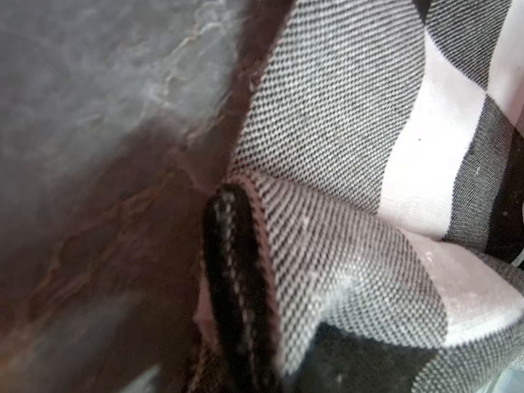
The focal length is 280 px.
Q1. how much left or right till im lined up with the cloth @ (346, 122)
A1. right by 1.0 inches

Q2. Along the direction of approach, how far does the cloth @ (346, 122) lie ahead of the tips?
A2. 1.4 inches

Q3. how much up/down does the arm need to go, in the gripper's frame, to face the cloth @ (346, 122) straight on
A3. up by 2.3 inches

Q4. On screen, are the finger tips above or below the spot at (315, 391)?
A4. above

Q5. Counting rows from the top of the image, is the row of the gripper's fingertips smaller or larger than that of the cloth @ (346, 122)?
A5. larger

